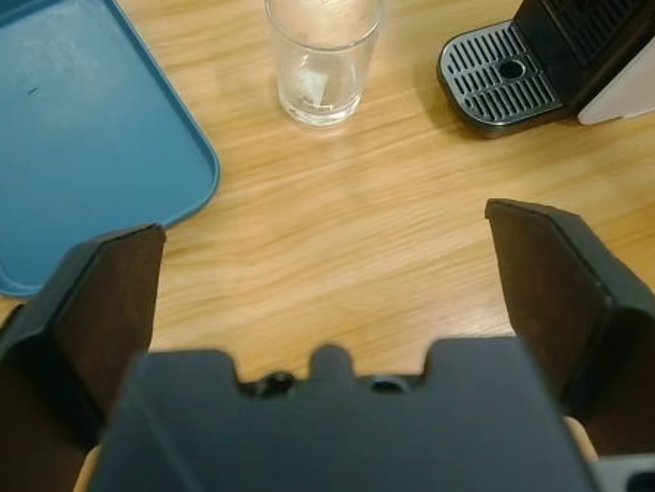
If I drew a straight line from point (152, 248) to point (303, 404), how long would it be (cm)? 7.7
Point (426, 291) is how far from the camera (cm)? 30.2
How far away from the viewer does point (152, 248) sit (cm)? 11.3
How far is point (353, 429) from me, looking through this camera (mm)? 48
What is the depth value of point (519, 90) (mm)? 328
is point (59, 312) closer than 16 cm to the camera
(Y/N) Y
